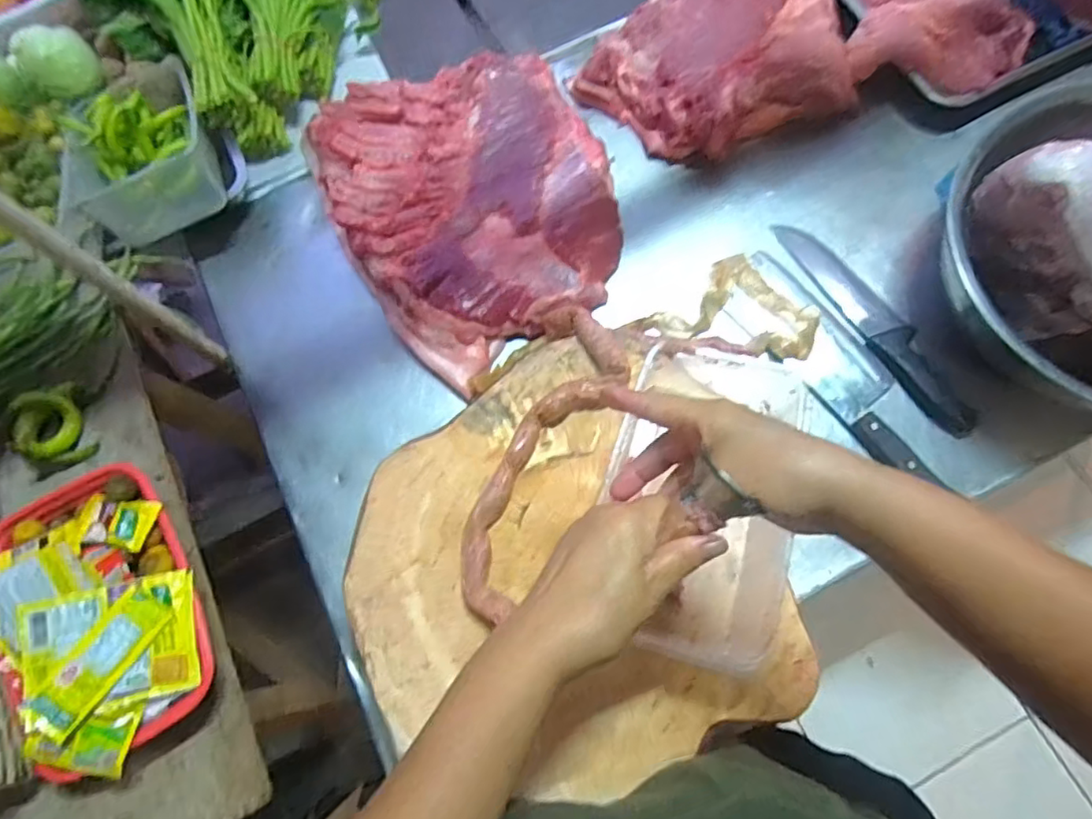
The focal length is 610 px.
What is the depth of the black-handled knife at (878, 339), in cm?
70.9
